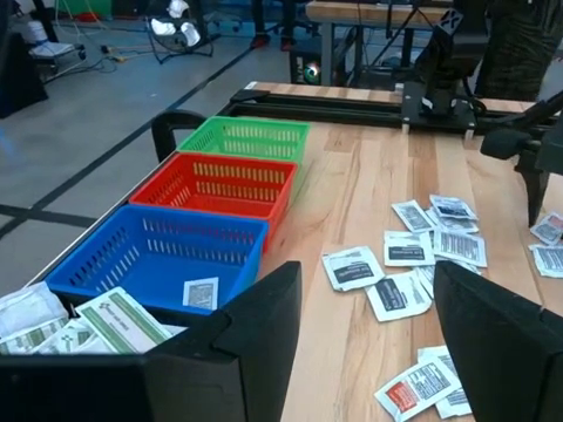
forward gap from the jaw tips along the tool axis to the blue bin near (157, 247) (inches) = 10.2
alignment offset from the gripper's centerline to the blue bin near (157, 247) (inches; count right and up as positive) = -7.7, -4.4
